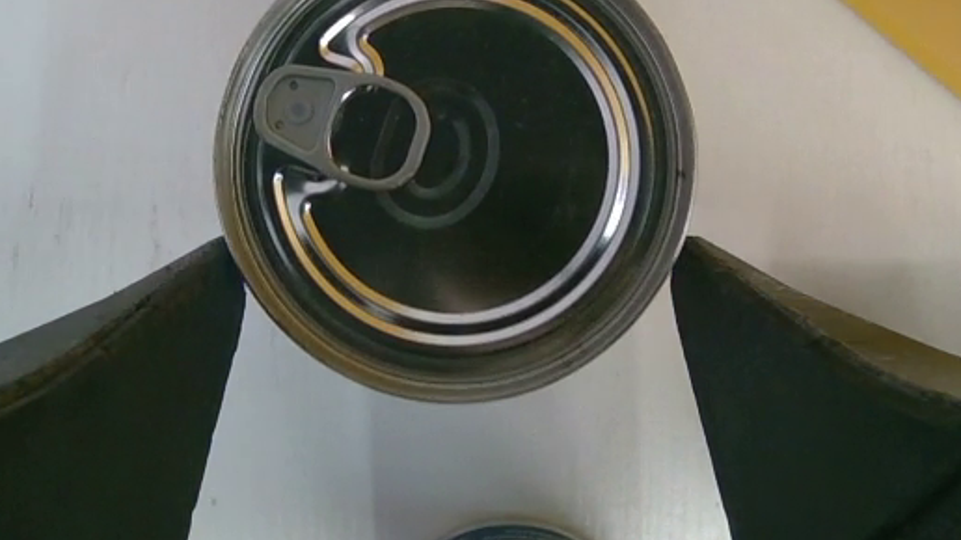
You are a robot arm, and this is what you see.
How big is the gap between the gripper tips and the can seen at (x=457, y=148)? [centimetres] Round it.
3 centimeters

